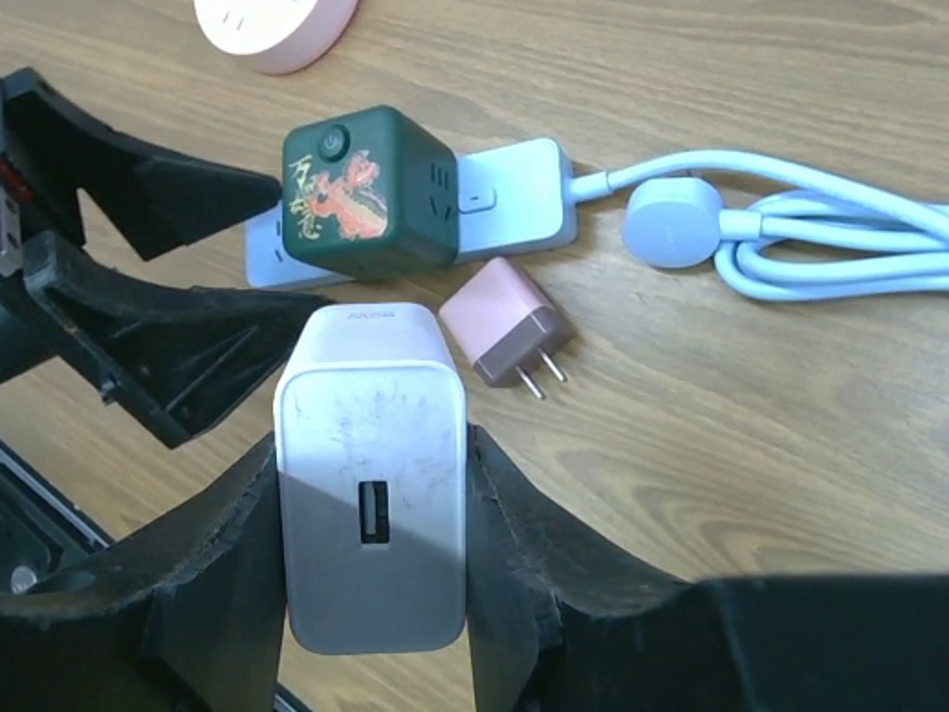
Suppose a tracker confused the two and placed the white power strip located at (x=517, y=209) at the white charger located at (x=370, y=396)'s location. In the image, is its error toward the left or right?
left

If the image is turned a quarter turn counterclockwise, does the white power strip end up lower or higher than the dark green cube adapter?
higher

